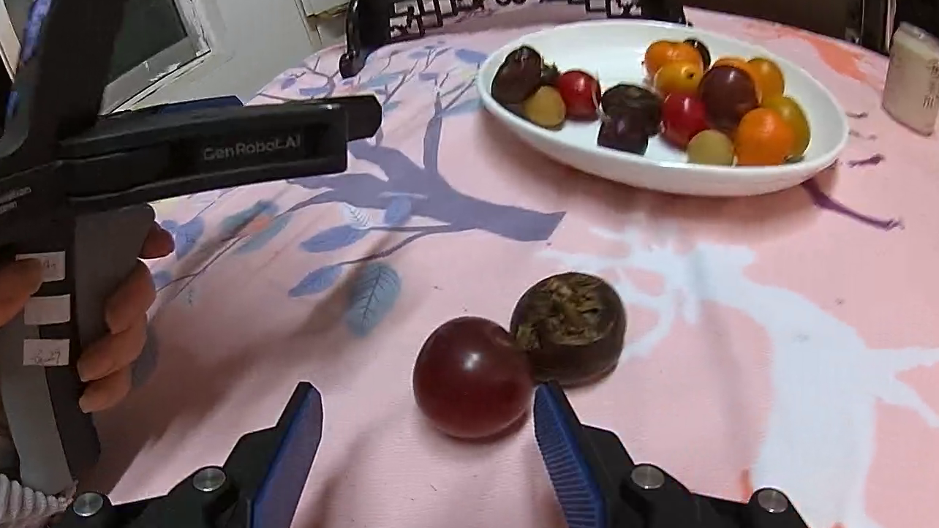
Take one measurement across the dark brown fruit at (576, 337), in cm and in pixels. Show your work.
Real size ≈ 4.1 cm
Endpoints: (546, 277), (598, 380)
Size in pixels = √((598 − 546)² + (380 − 277)²) = 115 px
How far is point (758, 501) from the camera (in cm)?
6.1
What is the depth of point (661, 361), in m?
0.147
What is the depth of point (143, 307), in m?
0.143
